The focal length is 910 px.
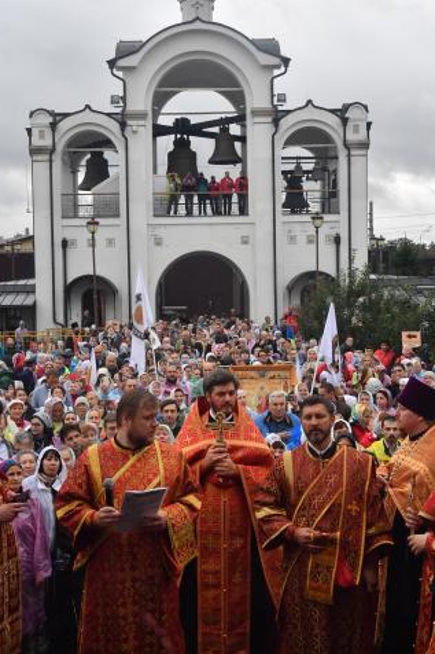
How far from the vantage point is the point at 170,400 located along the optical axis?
8.88 meters

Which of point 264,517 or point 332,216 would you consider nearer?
point 264,517

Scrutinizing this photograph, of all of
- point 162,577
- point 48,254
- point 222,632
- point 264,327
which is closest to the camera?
point 162,577

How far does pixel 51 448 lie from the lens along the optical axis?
651cm

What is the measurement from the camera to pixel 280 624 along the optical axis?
5147 mm

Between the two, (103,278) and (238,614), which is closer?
(238,614)

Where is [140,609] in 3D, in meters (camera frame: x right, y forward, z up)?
(-0.40, 4.69, -1.45)

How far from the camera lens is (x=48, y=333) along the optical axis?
2909cm

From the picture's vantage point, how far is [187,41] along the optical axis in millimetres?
31296

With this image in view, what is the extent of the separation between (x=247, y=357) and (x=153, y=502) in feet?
39.2

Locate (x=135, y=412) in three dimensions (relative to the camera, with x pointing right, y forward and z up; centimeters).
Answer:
(-43, 470, -44)

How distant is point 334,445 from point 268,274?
26729mm

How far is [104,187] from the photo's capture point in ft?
109

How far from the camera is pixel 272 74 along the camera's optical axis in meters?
31.4

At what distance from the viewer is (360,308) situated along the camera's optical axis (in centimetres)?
2146

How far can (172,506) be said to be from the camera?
4.83 metres

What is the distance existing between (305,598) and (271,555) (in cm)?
68

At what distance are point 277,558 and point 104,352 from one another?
494 inches

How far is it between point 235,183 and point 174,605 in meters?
28.4

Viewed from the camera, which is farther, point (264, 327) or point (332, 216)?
point (332, 216)

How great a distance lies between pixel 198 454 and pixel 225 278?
3368 cm

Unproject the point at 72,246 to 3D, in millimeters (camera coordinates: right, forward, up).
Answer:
(-5109, 31707, 2820)

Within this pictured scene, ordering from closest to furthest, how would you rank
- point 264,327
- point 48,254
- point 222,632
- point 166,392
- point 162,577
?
1. point 162,577
2. point 222,632
3. point 166,392
4. point 264,327
5. point 48,254
